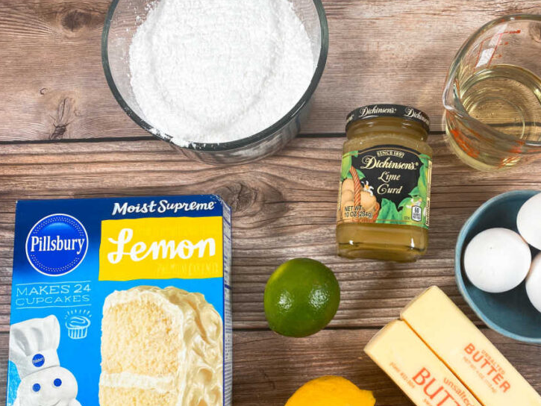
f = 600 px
The jar of lime curd at 383,183 sits 38.2 cm from the camera.
The cake mix box at 119,338 and the stick of butter at 445,402 sit about 21.1 cm from each other.
Straight-line distance, the spot at pixel 204,253 to the spot at pixel 405,160: 14.1 cm.
From the lens, the teal ceramic bowl at 516,300 is about 41.0 cm away.
The estimated distance from the jar of lime curd at 383,183 to the teal ceramic bowl at 516,300 is 12.4 cm.
Measured in 3D, the distance from the spot at pixel 486,96 to the glass measuring cup at 527,89 is 2.7 cm.
The distance from the camera to the cake mix box at 119,338 is 38.2 cm.
The depth at the stick of butter at 445,402 is 38.2 cm.
